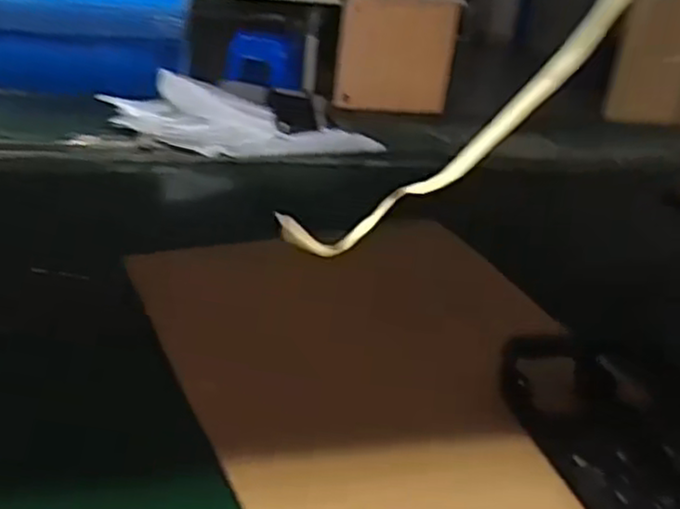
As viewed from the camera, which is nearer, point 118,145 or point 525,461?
point 525,461

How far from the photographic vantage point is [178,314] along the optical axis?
0.695 meters

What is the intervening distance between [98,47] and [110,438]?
1.418 metres

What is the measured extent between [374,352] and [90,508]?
30.1 centimetres

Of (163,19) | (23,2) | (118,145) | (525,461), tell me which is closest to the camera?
(525,461)

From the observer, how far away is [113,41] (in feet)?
6.015

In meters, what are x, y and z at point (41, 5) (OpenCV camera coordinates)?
(-0.705, -0.589, 1.690)

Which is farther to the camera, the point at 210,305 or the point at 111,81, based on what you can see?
the point at 111,81

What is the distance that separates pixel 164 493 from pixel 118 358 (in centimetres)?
13.6

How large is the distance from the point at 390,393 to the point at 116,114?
2.132 ft

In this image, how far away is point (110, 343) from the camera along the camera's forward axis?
69.5cm

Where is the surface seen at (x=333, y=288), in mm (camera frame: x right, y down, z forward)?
(-7, 34, 728)

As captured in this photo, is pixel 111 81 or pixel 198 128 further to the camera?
pixel 111 81

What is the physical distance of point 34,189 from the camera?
0.720 m

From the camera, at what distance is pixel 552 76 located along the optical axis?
24.1 centimetres

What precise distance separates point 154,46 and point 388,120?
2.791ft

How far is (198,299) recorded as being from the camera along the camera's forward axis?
702 mm

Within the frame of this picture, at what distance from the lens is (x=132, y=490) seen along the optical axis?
66.9 cm

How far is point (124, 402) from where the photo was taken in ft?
2.244

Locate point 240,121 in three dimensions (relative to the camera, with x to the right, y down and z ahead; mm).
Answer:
(-156, -209, 1121)

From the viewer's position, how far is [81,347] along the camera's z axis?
2.216ft

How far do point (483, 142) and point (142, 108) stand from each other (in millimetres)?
979

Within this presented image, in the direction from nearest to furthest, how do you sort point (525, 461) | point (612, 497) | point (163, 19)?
1. point (612, 497)
2. point (525, 461)
3. point (163, 19)
